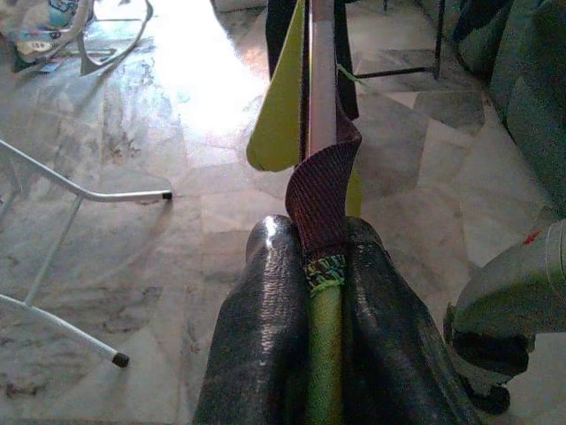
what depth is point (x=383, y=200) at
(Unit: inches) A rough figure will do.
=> 42 inches
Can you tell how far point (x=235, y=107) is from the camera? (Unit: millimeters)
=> 1373 millimeters
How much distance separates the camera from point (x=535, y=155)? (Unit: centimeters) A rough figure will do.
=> 102 centimeters
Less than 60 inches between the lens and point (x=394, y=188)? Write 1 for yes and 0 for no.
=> 1
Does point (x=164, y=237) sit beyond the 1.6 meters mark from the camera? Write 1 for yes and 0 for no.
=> 0
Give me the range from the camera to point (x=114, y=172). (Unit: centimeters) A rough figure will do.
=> 120 centimeters
